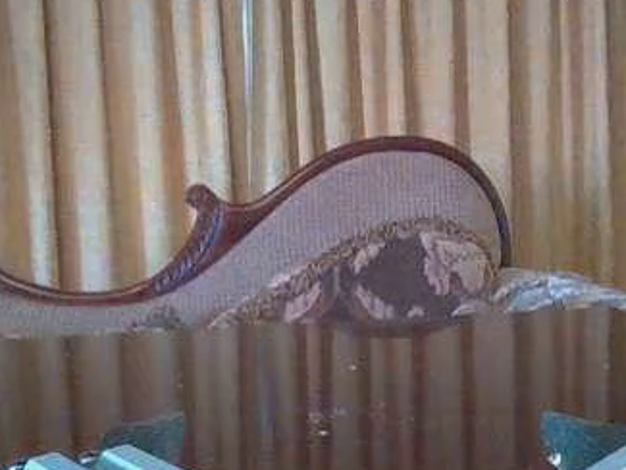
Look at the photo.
Operator: How far off is the spot at pixel column 33, row 174 from whoever took this picture?
[A] 4.4 m
[B] 1.3 m
[C] 2.4 m
[D] 0.7 m
Robot: [C]
Operator: Which of the spot at pixel column 130, row 326 and the spot at pixel column 272, row 112 is at the front, depth-wise?
[A] the spot at pixel column 272, row 112
[B] the spot at pixel column 130, row 326
Robot: [B]
Operator: If you measured straight from the spot at pixel column 93, row 147 to the spot at pixel column 272, row 112 with a ruler, what would you get?
[A] 0.8 m
[B] 0.6 m
[C] 1.2 m
Robot: [B]
Operator: Which of these is closer to the viewer: the spot at pixel column 615, row 12 or the spot at pixel column 87, row 386?
[A] the spot at pixel column 615, row 12
[B] the spot at pixel column 87, row 386
Robot: [B]
Operator: What distance is the spot at pixel column 93, row 147 from the camera at?
[A] 5.3 m
[B] 3.6 m
[C] 2.4 m
Robot: [C]
